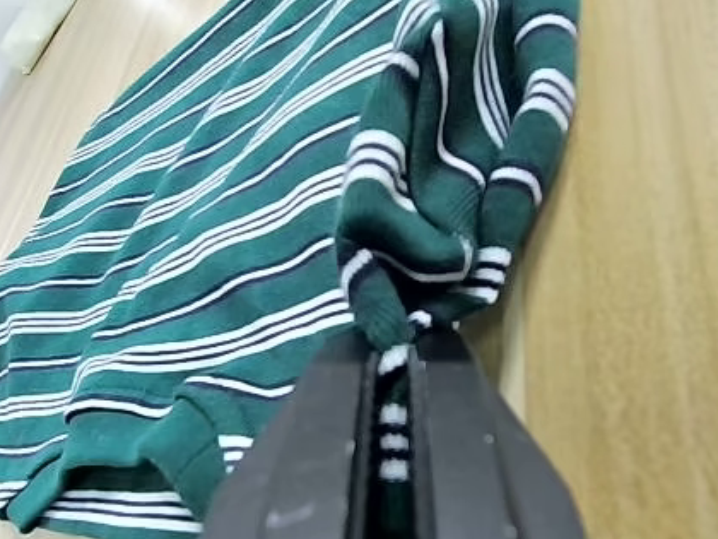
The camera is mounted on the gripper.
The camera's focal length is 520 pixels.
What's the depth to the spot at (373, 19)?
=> 16.8 cm
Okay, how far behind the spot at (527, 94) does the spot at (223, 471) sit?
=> 2.1 cm
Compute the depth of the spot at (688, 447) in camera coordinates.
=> 8.3 cm
